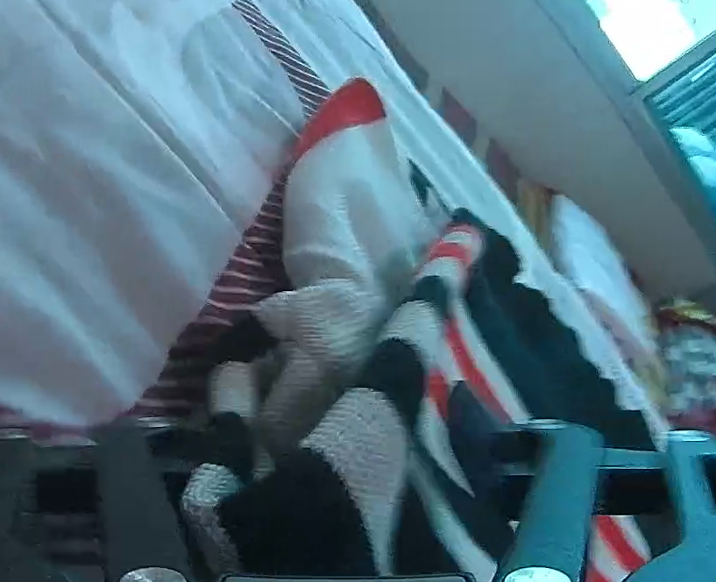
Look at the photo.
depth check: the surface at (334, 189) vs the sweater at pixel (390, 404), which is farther My answer is the surface at (334, 189).
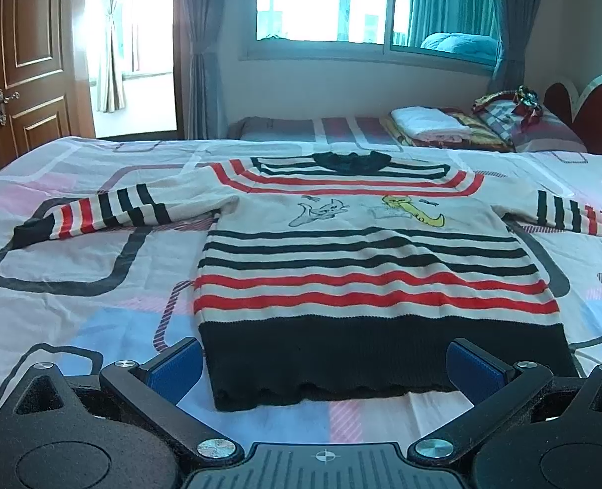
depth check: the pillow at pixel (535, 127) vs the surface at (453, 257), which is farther My answer is the pillow at pixel (535, 127).
